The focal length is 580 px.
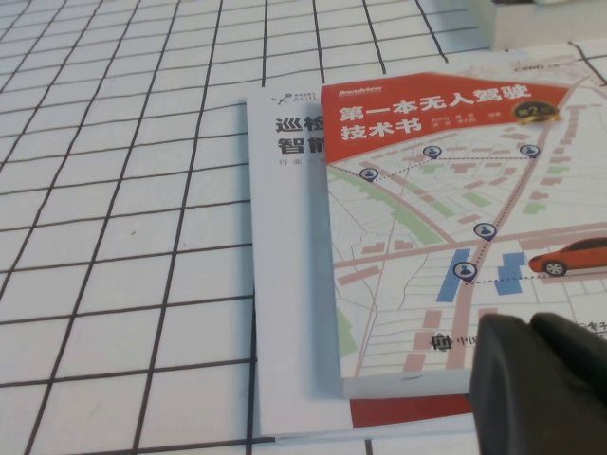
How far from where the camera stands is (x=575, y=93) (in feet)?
1.279

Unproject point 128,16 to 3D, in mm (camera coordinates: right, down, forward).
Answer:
(-204, -250, 670)

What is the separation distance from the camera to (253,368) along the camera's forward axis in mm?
288

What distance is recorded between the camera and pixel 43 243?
0.389 m

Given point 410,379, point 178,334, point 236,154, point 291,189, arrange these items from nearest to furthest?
point 410,379, point 178,334, point 291,189, point 236,154

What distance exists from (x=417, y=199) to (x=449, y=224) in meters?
0.028

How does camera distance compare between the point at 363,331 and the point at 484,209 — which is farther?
the point at 484,209

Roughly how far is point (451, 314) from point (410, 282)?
2.7 centimetres

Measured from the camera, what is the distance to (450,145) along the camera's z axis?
0.365m

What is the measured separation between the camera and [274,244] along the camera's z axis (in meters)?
0.336

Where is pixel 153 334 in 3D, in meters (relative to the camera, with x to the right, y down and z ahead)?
(-0.083, 0.055, 0.315)

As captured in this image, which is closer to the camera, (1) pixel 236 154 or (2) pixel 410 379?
(2) pixel 410 379

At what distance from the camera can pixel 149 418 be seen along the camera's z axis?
0.278 metres

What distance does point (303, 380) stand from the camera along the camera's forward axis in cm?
26.8

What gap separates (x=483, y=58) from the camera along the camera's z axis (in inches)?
18.59

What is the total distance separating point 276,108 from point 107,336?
0.218m

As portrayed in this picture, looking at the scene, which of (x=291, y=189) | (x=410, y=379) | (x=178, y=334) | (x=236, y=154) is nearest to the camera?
(x=410, y=379)

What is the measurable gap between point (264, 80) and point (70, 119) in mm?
172

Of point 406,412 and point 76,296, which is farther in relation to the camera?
point 76,296

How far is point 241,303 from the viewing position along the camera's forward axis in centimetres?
32.0

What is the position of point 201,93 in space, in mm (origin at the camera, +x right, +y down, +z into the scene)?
(-91, -123, 507)

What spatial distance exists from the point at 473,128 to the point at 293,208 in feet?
0.420

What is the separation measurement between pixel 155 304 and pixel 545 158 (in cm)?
24.1
